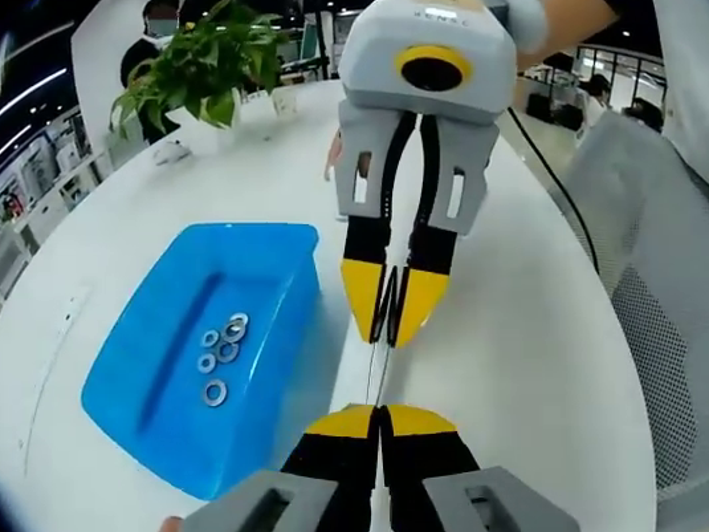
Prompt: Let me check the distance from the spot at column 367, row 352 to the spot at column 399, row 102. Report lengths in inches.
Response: Roughly 6 in.

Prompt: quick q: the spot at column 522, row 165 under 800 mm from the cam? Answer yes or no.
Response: Yes

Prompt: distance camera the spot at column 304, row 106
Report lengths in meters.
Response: Approximately 0.75 m.

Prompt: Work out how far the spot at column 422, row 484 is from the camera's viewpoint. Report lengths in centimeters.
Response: Approximately 5 cm.

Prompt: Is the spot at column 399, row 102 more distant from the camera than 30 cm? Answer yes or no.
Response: No

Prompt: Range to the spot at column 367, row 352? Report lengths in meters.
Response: It's about 0.17 m away.

